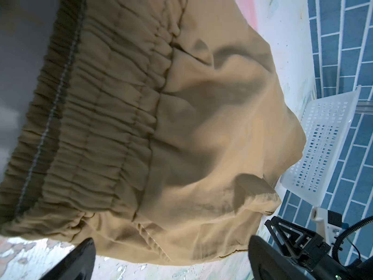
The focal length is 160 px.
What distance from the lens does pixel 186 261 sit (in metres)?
0.194

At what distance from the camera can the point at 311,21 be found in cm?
42.6

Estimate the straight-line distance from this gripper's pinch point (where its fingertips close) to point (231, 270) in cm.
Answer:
44.7

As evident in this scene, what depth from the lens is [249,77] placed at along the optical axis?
0.176 meters

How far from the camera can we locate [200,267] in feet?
0.958

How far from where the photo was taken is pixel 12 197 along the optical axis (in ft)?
0.278

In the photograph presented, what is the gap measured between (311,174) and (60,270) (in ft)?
1.990

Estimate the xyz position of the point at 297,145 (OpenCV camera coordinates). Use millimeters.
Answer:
(279, 15, 426)

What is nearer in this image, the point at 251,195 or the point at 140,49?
the point at 140,49

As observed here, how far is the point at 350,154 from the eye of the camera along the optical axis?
636mm

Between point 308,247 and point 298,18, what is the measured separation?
1.415 ft

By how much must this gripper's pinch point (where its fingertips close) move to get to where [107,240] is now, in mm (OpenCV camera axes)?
(-57, 23, 32)

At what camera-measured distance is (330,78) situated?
585 mm

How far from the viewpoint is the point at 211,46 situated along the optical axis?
141 millimetres

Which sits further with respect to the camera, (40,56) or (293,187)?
(293,187)

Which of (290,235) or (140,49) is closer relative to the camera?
(140,49)

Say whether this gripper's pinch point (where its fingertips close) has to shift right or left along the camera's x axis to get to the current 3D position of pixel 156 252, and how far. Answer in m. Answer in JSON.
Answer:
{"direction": "left", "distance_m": 0.021}

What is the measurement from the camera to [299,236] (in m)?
0.338

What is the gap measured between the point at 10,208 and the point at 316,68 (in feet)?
2.460

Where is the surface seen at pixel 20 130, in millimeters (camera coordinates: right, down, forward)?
(-99, -6, 85)

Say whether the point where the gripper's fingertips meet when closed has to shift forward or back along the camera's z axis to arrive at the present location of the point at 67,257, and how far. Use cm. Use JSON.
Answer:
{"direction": "back", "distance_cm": 2.3}

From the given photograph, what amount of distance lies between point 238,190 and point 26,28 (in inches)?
9.05

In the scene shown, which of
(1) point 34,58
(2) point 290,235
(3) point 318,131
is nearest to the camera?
(1) point 34,58

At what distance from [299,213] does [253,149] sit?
638mm

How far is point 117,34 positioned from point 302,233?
17.40 inches

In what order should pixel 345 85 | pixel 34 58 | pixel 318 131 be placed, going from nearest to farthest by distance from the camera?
pixel 34 58
pixel 318 131
pixel 345 85

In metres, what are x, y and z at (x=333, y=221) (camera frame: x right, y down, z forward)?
(0.327, 0.171, 0.371)
